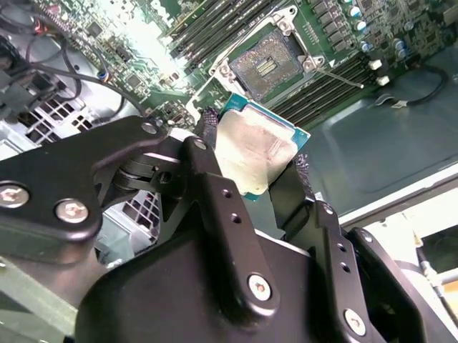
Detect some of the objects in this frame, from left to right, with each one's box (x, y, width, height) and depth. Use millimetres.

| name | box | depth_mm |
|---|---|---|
| metal server chassis | [0, 116, 456, 227] | 67 |
| black cable | [24, 33, 43, 31] | 273 |
| black cable | [31, 63, 116, 53] | 305 |
| green motherboard | [34, 0, 422, 129] | 283 |
| black cable | [58, 41, 24, 61] | 293 |
| black cable | [92, 97, 34, 27] | 343 |
| black cable | [375, 64, 74, 44] | 280 |

